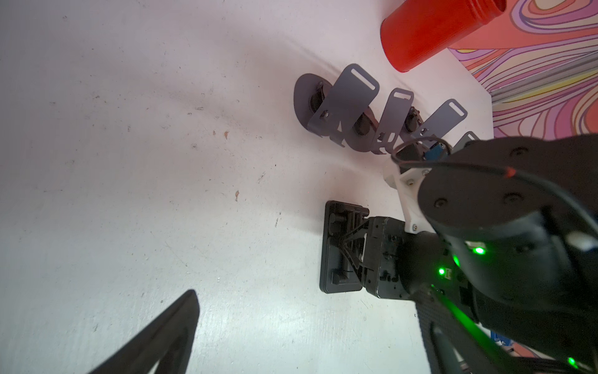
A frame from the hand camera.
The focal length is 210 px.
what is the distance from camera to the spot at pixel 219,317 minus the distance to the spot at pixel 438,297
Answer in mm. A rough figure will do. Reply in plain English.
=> Behind the spot at pixel 438,297, at a greater camera distance, sits the spot at pixel 219,317, by 125 mm.
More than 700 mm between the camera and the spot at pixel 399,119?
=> no
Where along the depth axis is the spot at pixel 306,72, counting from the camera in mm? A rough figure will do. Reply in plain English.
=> Looking through the camera, the spot at pixel 306,72 is about 299 mm away.
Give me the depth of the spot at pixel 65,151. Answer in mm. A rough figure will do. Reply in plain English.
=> Relative to the camera, the spot at pixel 65,151 sits at a depth of 164 mm.
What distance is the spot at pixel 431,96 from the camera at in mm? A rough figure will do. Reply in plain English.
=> The range from the camera to the spot at pixel 431,96 is 486 mm.
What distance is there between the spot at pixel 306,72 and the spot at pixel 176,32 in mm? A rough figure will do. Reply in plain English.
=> Straight-line distance, the spot at pixel 306,72 to the spot at pixel 176,32: 160 mm.
